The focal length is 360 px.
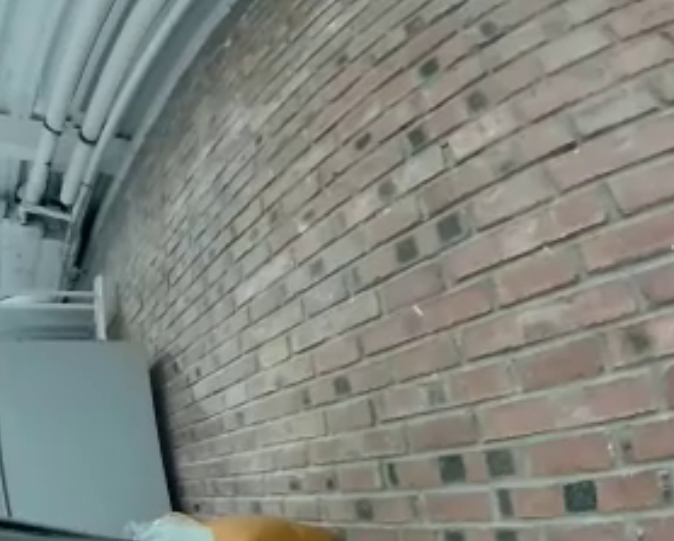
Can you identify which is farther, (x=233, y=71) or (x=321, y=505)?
(x=233, y=71)

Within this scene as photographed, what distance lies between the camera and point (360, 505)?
0.560m

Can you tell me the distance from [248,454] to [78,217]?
1883mm

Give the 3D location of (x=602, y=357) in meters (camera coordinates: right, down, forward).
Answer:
(0.323, 0.084, 0.382)

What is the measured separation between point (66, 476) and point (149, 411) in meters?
0.340

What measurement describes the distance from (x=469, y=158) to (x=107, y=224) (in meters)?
2.059

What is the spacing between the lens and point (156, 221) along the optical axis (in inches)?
55.00

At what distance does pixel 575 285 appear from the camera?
16.77 inches

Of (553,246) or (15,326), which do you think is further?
(15,326)

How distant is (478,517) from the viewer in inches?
16.62

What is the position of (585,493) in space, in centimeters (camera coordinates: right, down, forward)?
(31.9, 25.3, 34.5)

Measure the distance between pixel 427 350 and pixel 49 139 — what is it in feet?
5.937

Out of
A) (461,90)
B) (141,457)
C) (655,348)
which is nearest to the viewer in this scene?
(655,348)

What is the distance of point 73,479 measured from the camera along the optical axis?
2.563 ft

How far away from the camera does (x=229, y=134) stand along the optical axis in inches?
42.57

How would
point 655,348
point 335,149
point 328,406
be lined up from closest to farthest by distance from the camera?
point 655,348 < point 328,406 < point 335,149

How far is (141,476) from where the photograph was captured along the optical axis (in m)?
0.928

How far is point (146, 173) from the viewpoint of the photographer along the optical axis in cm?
157.1

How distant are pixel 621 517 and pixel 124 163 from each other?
2.314 metres

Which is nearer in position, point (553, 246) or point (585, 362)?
point (585, 362)

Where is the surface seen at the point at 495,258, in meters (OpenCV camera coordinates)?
(0.220, -0.025, 0.505)

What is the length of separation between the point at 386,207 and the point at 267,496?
680 millimetres

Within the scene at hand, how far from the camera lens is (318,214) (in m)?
0.765
